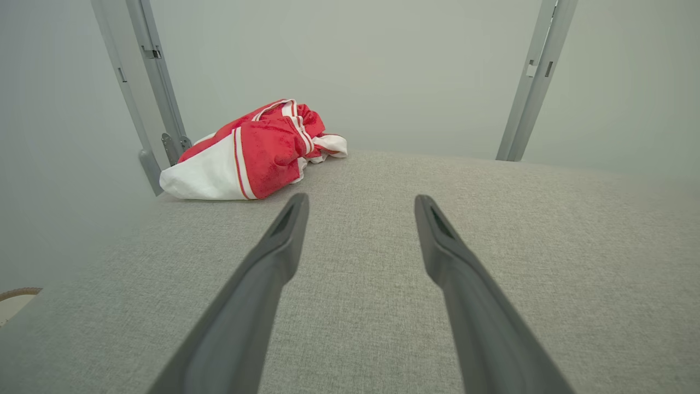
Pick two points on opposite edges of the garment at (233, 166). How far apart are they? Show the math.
Physical span: about 23.1 cm
Edges: (174, 195), (322, 123)
Span in pixels = sqrt((322 - 174)^2 + (195 - 123)^2) = 165 px
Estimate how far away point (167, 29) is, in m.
0.70
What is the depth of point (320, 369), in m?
0.18
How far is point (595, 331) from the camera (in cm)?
19.1
